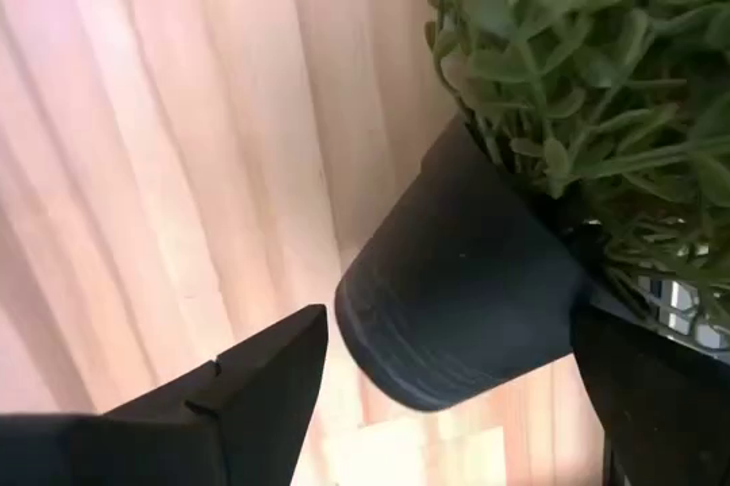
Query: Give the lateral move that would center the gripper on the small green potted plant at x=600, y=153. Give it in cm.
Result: Maybe 2.7 cm right.
